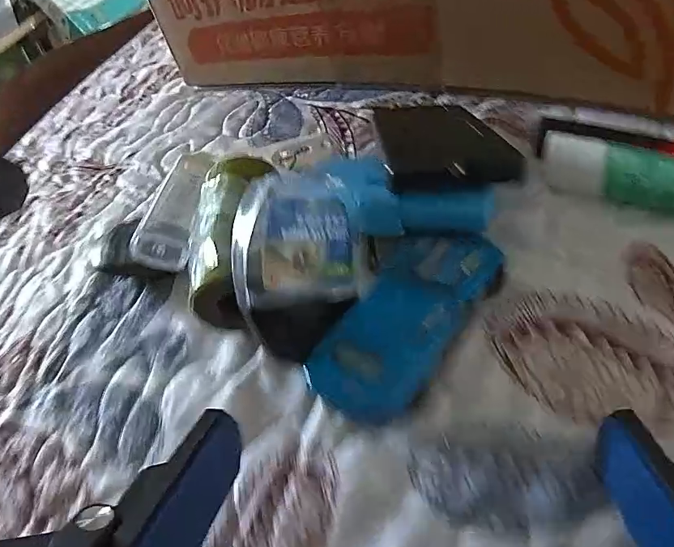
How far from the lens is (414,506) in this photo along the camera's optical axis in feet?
0.366

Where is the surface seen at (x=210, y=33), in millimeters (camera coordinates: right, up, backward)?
(-77, 137, -258)

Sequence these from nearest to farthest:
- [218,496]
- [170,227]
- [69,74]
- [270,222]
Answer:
[218,496]
[270,222]
[170,227]
[69,74]

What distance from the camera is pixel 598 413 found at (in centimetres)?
11.1

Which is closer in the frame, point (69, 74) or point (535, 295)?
point (535, 295)

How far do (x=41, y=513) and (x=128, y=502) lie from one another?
99mm

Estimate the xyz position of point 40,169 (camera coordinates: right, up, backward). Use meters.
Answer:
(-0.221, 0.075, -0.314)

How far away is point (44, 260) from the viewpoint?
0.763ft

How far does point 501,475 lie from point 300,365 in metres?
0.066

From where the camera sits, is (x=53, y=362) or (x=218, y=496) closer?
(x=218, y=496)

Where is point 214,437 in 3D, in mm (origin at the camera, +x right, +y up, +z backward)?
(-27, -35, -101)

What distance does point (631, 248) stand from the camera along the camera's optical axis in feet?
0.456

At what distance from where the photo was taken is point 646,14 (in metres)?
0.142

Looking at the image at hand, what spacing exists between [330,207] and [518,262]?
0.203 feet

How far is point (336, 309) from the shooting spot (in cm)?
14.2

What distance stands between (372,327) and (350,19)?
0.512 feet

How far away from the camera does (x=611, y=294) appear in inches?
5.16

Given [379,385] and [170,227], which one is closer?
[379,385]

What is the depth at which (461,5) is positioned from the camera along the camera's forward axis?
0.180 m

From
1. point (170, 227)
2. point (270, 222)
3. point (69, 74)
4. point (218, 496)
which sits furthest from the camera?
point (69, 74)

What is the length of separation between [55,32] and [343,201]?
2.049 meters

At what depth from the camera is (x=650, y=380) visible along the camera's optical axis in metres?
0.111

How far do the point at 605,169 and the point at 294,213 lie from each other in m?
0.102
